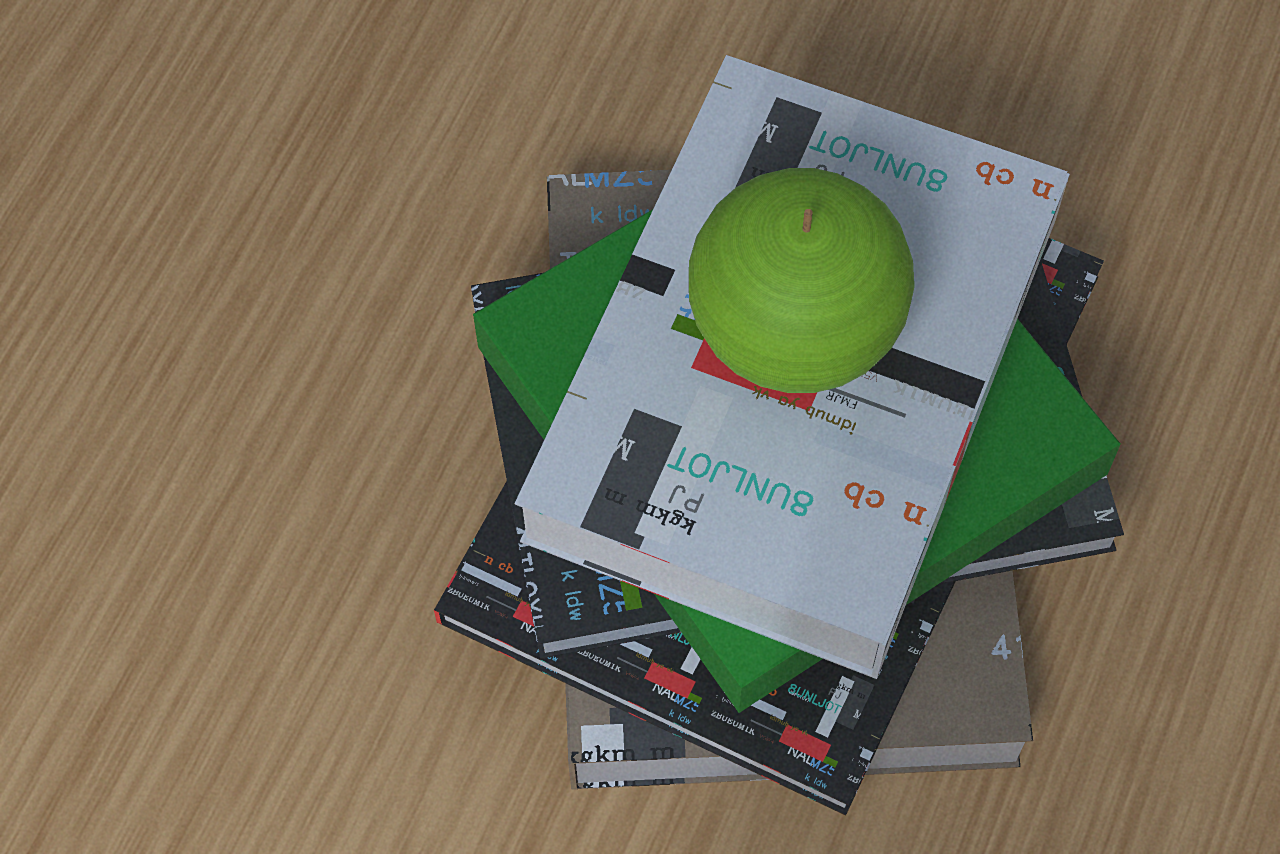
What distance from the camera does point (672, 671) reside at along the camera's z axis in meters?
0.817

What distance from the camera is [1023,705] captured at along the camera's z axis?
0.825 metres

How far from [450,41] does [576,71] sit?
0.054m

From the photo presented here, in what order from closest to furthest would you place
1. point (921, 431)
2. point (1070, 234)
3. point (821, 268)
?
point (821, 268) → point (921, 431) → point (1070, 234)

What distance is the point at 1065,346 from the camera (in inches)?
33.48

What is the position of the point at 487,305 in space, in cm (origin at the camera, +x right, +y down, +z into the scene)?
(-5.3, -4.2, 82.8)

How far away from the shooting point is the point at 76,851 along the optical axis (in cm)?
83.8

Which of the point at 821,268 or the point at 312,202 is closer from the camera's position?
the point at 821,268

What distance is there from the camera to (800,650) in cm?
77.5

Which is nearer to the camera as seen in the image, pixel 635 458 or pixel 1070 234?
pixel 635 458

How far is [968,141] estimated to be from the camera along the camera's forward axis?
32.11 inches

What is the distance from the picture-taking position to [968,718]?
0.823 m

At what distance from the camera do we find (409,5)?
3.241 ft

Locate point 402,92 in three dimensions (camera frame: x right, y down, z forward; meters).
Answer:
(-0.097, -0.137, 0.970)

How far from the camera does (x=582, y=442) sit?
76.9cm

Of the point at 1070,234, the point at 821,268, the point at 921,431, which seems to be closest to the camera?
the point at 821,268

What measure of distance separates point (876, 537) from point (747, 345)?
76mm

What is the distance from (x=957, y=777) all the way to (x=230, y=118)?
1.293 ft

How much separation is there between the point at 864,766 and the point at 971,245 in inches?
7.07

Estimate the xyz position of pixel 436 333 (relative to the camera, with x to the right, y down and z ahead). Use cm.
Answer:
(-7.9, -3.6, 92.4)

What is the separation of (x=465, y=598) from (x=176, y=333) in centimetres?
18.1

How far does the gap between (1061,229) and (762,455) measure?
0.766 feet
